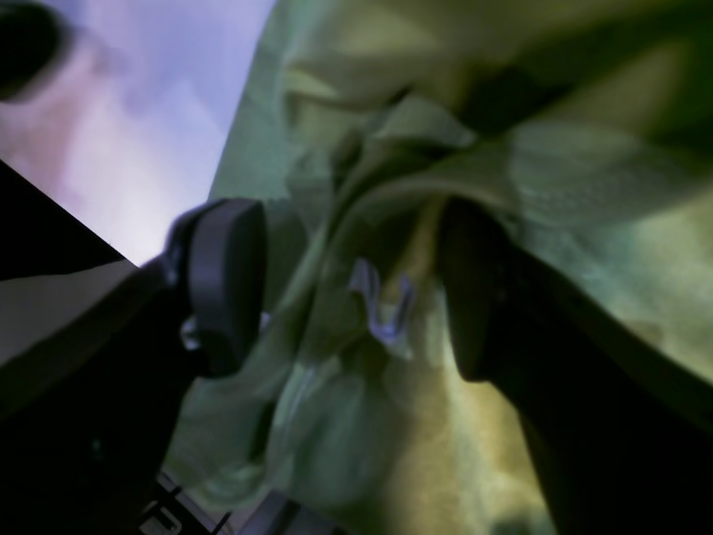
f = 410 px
Estimate the camera's range to the spot at pixel (x=468, y=82). Estimated at 121mm.
Report the depth value at the spot at pixel (x=148, y=88). Somewhere near 189mm.
Tell me the distance from the viewpoint to the spot at pixel (x=113, y=111). The spot at pixel (x=113, y=111) sits about 201mm away.
What's the camera depth reading for the spot at pixel (x=175, y=33)? 174mm, roughly.
How far off is the spot at pixel (x=79, y=153) from whoever took this picture? Estimated at 220mm.
The spot at pixel (x=220, y=153): more than 100mm from the lens or not? Yes or no? yes
Find the depth of the spot at pixel (x=52, y=78). It's 210mm away.
Measure the spot at pixel (x=52, y=78) to the spot at pixel (x=148, y=88), straight line. It comes to 69mm.
